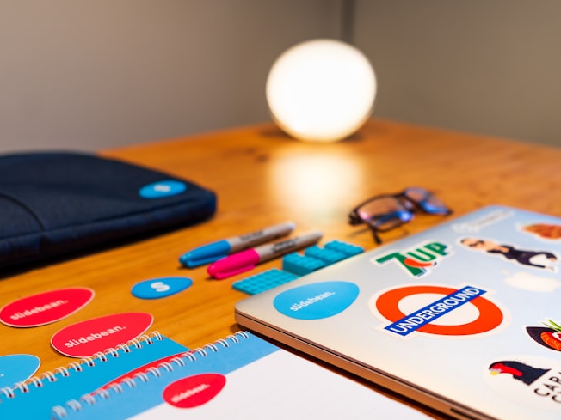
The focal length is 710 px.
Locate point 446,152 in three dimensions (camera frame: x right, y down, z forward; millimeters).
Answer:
(292, -102, 1281)

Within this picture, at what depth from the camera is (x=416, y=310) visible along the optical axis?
23.0 inches

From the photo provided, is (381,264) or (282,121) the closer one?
(381,264)

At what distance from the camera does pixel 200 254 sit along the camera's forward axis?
2.42ft

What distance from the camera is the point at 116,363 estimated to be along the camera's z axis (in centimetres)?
51

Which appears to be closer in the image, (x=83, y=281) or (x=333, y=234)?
(x=83, y=281)

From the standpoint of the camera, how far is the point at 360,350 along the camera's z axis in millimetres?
521

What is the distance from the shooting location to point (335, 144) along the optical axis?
4.32 ft

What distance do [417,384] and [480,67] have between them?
1732 millimetres

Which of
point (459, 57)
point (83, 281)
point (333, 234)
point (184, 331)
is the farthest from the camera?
point (459, 57)

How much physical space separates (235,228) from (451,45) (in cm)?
145

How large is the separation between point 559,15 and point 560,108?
238mm

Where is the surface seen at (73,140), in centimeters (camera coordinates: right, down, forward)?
(-55, -19, 185)

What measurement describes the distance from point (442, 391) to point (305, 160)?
2.48ft

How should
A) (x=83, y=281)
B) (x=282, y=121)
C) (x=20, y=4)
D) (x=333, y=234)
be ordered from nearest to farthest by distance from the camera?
1. (x=83, y=281)
2. (x=333, y=234)
3. (x=282, y=121)
4. (x=20, y=4)

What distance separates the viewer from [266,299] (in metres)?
0.60

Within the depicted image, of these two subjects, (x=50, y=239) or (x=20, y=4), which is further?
(x=20, y=4)

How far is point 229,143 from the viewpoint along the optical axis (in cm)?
131

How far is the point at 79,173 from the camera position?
34.7 inches

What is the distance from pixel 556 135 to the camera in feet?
6.41

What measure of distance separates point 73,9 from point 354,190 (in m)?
1.07

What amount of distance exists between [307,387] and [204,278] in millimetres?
257

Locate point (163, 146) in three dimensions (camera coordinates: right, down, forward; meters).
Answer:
(-0.21, -0.12, 1.27)
